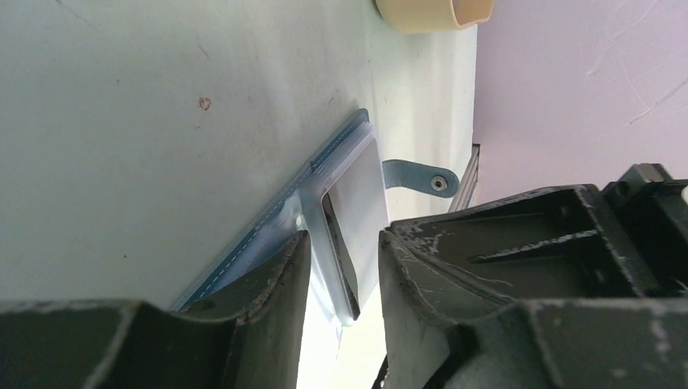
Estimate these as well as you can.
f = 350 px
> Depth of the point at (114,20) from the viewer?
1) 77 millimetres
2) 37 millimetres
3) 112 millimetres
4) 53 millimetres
1
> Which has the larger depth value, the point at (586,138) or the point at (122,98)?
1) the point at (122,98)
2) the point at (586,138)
2
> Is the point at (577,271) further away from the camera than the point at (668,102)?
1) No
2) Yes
1
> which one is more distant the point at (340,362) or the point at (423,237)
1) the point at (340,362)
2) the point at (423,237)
1
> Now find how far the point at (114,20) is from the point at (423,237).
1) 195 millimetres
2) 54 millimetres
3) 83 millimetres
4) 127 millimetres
4
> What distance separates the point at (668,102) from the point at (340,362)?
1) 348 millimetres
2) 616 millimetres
2
